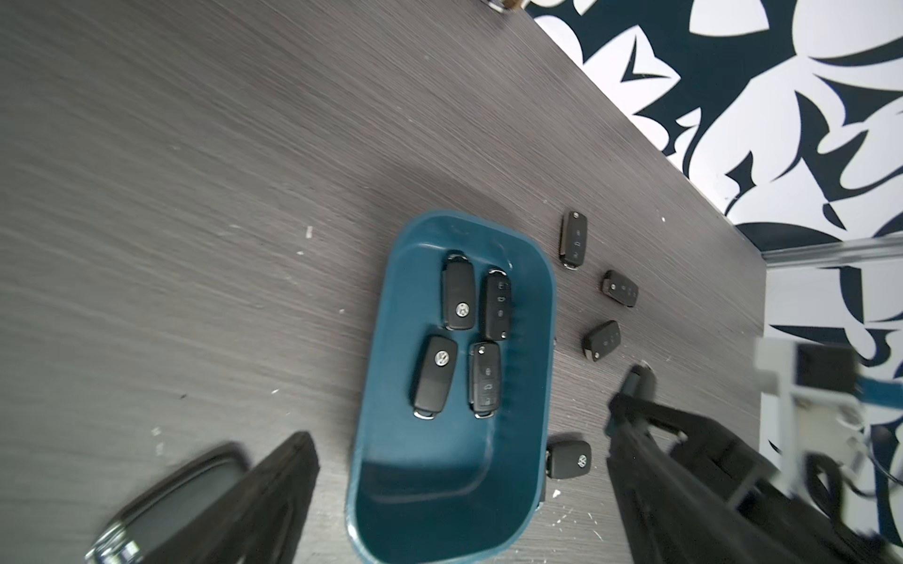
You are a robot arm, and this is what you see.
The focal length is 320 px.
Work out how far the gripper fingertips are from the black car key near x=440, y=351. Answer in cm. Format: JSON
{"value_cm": 19.3}
